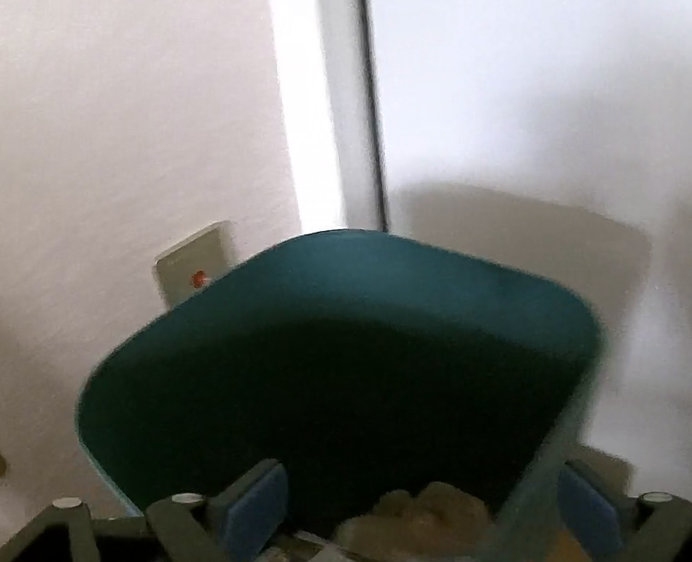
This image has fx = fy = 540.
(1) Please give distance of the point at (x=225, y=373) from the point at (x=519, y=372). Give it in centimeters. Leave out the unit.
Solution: 18.9
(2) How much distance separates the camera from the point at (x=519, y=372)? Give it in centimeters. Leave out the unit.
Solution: 31.9
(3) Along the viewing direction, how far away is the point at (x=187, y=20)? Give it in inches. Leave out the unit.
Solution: 17.7
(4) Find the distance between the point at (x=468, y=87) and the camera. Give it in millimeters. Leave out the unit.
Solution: 475
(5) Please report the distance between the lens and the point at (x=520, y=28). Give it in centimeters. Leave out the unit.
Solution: 41.4
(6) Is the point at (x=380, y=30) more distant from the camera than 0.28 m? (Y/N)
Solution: Y
